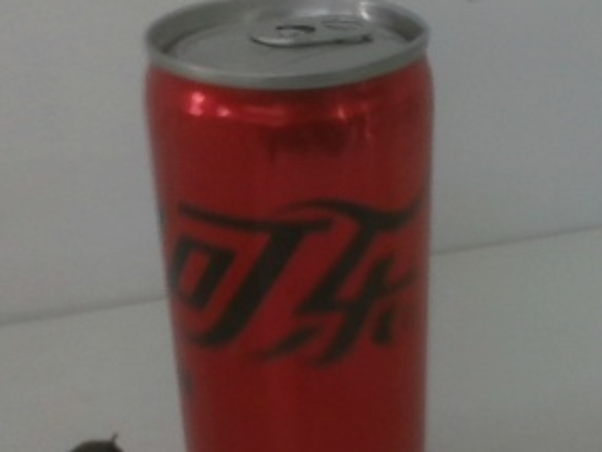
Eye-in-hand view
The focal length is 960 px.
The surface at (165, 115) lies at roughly 17.3 centimetres from the camera.
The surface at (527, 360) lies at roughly 34.1 centimetres from the camera.
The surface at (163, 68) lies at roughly 17.4 centimetres from the camera.
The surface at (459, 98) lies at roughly 39.0 centimetres from the camera.
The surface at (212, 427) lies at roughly 20.0 centimetres from the camera.
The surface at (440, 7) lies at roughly 37.0 centimetres from the camera.
